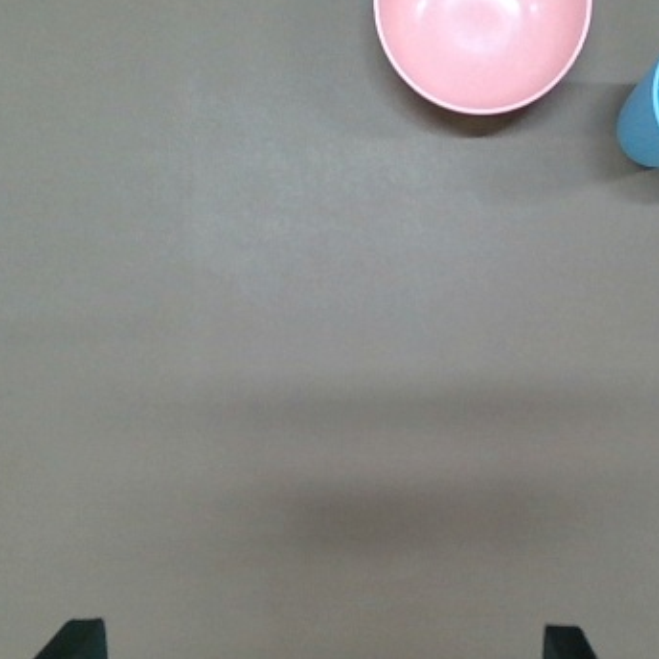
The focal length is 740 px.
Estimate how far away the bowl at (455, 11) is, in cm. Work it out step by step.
Physical size ≈ 13.6 cm
Endpoints: (374, 11), (590, 11)
Size in the image = 590 - 374 = 216 px
Depth = focal length · physical size / size in the image = 740 · 13.6 / 216 = 46.6 cm
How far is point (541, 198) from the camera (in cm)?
52.5
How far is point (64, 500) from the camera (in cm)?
55.2
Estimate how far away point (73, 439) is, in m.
0.55
